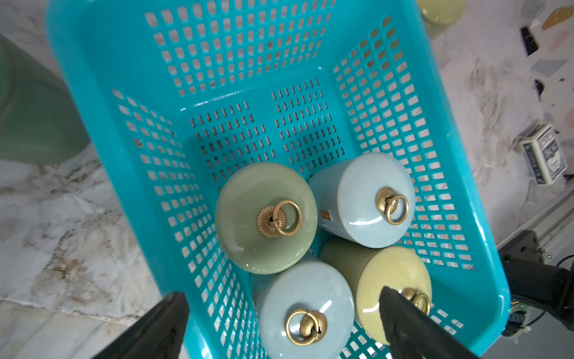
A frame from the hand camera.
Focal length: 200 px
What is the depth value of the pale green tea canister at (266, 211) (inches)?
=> 5.5
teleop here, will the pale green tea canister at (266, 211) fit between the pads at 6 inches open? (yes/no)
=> Yes.
